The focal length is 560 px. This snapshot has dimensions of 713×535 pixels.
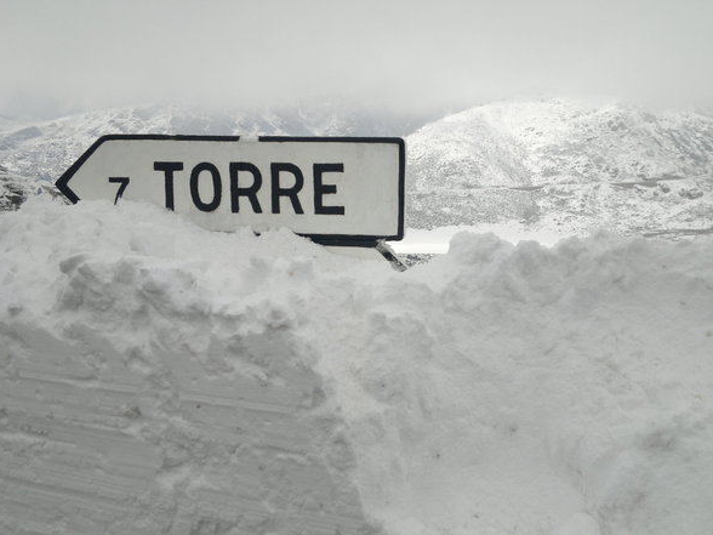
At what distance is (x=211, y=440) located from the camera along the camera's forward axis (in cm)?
281

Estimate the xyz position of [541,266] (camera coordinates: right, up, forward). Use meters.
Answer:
(1.05, 0.01, 3.14)

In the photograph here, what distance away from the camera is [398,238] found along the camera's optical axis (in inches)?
146

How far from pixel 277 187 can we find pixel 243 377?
5.08 feet

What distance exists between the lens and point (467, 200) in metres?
6.17

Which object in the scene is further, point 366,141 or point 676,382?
point 366,141

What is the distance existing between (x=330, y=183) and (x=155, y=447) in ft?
6.25

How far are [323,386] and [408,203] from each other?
157 cm

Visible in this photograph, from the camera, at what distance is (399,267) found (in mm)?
3785

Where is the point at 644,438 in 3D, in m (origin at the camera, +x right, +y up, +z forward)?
(1.31, -0.78, 2.50)

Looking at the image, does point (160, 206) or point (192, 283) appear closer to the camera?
point (192, 283)

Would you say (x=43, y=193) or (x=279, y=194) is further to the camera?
(x=43, y=193)

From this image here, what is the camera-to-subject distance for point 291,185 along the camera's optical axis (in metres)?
3.83

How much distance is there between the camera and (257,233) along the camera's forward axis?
3935mm

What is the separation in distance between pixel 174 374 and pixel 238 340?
407 mm

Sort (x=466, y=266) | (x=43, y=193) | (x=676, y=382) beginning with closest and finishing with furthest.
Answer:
(x=676, y=382)
(x=466, y=266)
(x=43, y=193)

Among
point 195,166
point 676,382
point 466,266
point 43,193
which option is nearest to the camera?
point 676,382

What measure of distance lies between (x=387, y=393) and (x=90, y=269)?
5.59 feet

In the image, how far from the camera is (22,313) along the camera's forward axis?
122 inches

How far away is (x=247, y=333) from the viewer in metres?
2.76

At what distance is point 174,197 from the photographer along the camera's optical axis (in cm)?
408

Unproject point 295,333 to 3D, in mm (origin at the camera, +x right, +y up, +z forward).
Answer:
(-297, -318, 2732)

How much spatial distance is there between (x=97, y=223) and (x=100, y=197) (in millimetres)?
661
